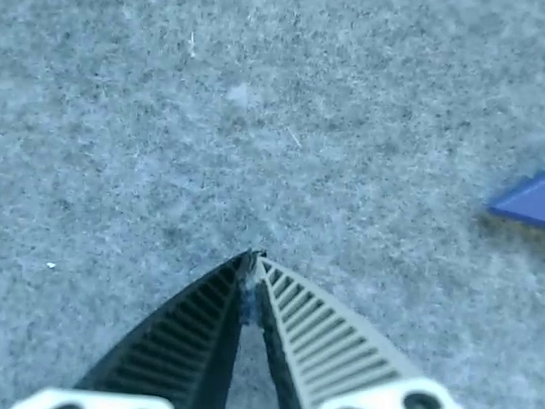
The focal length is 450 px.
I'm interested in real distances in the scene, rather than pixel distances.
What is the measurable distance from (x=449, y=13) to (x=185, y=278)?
0.347 ft

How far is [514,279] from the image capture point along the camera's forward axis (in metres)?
0.12

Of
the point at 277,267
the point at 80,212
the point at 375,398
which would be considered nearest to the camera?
the point at 375,398

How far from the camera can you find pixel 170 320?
10.0 centimetres

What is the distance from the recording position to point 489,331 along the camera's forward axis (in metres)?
0.12

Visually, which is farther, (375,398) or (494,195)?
(494,195)

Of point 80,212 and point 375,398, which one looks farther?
point 80,212

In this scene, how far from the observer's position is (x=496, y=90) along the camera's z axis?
123mm

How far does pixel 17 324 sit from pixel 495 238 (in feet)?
0.47

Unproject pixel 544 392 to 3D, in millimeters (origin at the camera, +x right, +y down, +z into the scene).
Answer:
(71, 49, 119)

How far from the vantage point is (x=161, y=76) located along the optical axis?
0.14 m

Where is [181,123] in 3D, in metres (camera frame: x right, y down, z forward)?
(-0.027, -0.024, 0.136)

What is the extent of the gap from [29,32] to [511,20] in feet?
0.47

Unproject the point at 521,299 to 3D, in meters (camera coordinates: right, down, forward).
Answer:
(0.066, 0.025, 0.121)

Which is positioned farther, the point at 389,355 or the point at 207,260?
the point at 207,260

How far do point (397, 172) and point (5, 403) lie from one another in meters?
0.14

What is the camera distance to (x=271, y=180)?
132 millimetres

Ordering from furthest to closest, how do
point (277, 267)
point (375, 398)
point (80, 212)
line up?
point (80, 212) > point (277, 267) > point (375, 398)

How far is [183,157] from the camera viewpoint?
13.5cm

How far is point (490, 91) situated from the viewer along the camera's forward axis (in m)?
0.12

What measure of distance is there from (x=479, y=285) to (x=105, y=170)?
4.44 inches

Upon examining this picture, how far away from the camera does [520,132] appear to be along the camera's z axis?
0.402 feet
